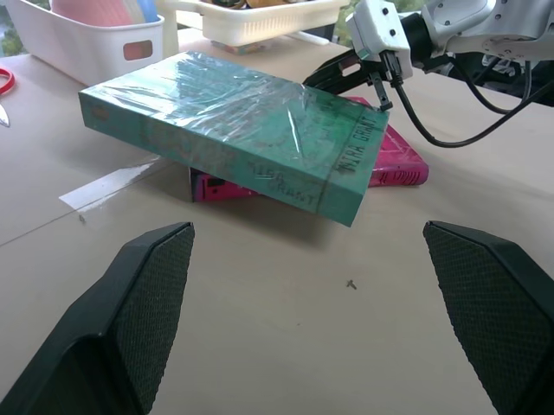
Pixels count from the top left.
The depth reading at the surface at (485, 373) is 7.4 centimeters.
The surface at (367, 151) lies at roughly 25.4 centimeters from the camera.
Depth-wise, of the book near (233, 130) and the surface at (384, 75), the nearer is the book near (233, 130).
